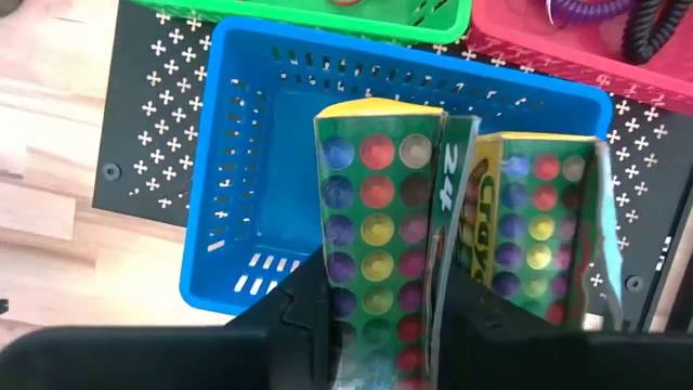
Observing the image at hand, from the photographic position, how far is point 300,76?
167mm

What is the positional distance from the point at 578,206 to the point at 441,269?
5.0cm

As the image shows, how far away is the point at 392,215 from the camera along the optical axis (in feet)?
0.251

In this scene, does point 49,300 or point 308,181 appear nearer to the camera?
point 308,181

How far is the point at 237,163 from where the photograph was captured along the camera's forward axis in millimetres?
157

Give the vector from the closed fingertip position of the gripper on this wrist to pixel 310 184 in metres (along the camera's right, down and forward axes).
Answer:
(-0.029, -0.025, 0.081)

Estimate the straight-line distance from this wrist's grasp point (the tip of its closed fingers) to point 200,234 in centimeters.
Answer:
7.3

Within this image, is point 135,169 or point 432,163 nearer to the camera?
point 432,163

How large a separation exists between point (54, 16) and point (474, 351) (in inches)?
16.32

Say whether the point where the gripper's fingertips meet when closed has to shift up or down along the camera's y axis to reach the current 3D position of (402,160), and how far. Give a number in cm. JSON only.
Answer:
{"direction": "up", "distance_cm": 2.6}

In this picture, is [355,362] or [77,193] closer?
[355,362]

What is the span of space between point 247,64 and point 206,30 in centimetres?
5.5

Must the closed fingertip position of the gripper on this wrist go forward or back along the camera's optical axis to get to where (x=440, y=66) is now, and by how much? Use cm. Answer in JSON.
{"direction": "forward", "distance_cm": 1.9}

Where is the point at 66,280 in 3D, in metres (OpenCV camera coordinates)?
(-0.271, 0.081, 0.339)

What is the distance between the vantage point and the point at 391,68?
13.8 centimetres

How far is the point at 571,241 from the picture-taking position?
0.091m

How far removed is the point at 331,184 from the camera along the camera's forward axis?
0.252 ft

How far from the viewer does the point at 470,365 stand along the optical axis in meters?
0.063

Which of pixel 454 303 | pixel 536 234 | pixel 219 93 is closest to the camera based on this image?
pixel 454 303

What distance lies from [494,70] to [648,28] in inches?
3.91

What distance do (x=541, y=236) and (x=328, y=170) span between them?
2.34 inches

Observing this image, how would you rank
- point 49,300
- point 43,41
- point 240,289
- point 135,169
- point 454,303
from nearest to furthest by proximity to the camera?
point 454,303, point 240,289, point 135,169, point 43,41, point 49,300

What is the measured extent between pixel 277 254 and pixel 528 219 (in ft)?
0.431

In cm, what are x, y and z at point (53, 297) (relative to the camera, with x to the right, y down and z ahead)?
(-28.5, 9.9, 34.2)

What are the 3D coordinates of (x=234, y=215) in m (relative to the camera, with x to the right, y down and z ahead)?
(-0.051, 0.008, 0.165)

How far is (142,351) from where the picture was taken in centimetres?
3.4

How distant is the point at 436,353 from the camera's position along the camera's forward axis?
0.073 meters
